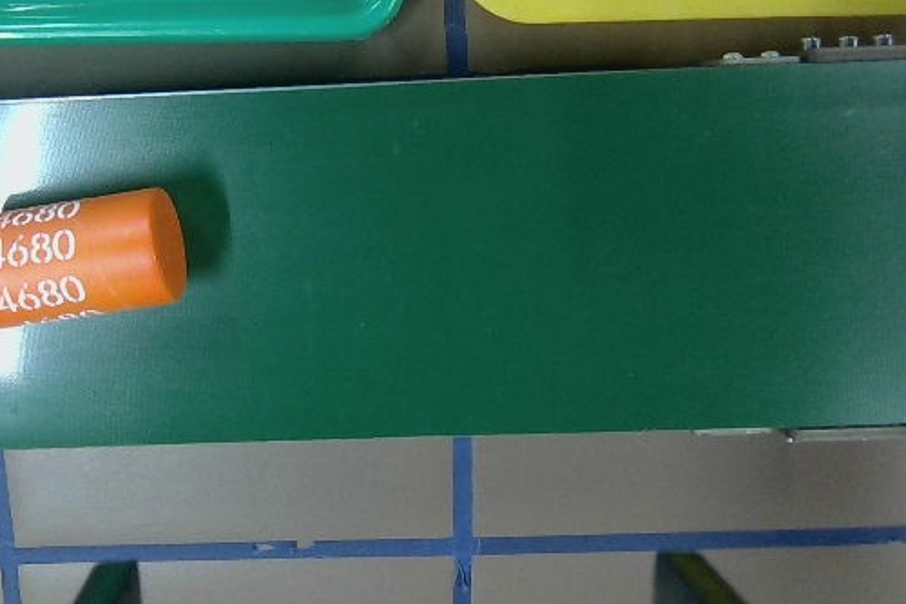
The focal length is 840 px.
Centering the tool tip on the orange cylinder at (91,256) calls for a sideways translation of 104 millimeters left.
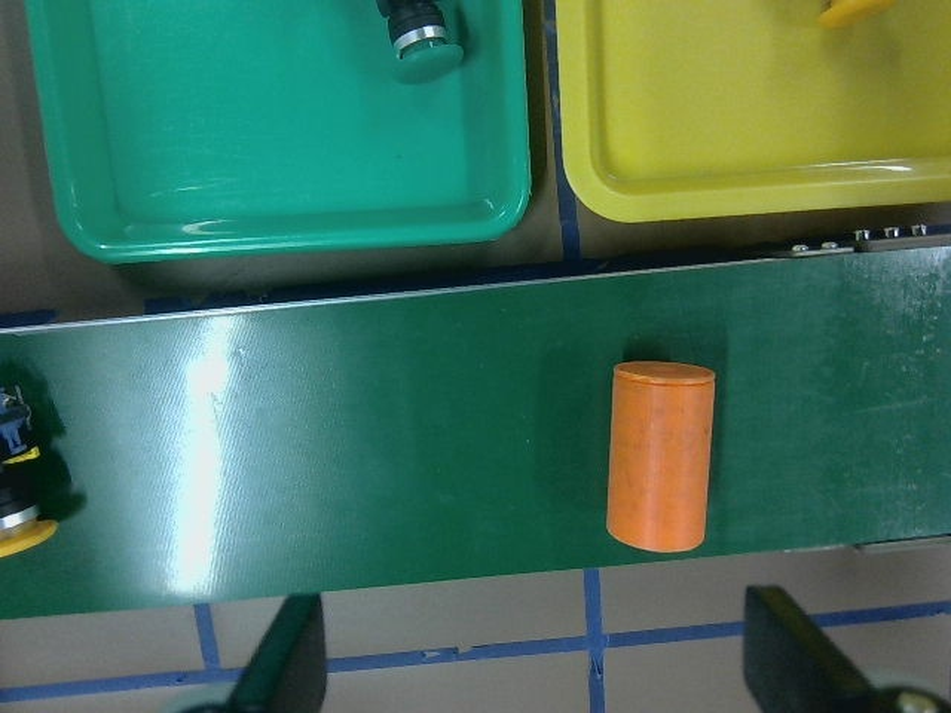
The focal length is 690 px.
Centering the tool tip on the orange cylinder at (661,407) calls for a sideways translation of 70 millimeters right.
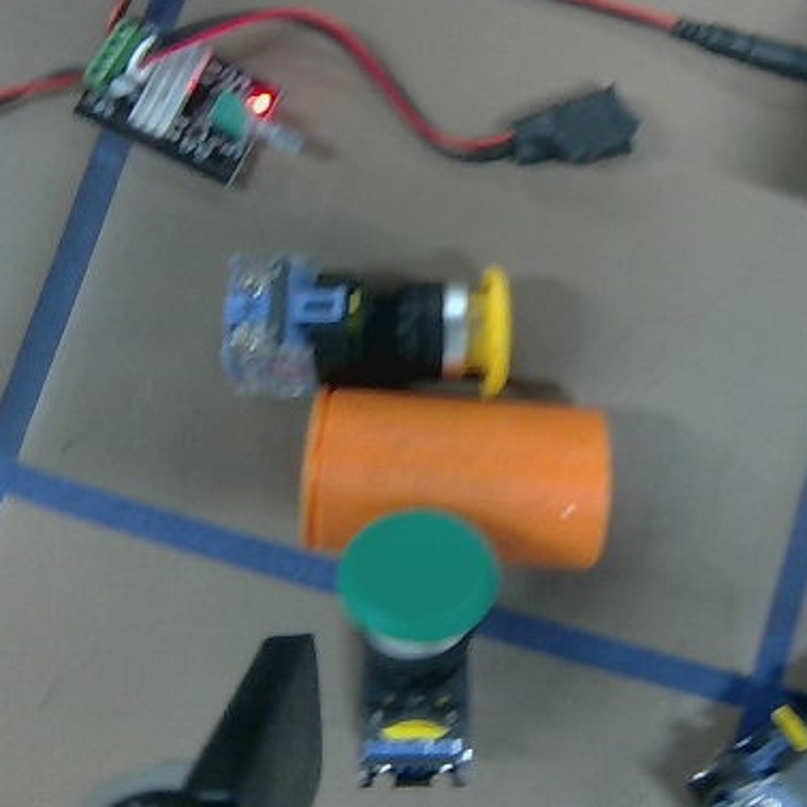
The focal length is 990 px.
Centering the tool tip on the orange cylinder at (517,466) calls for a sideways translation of 17 millimeters left.
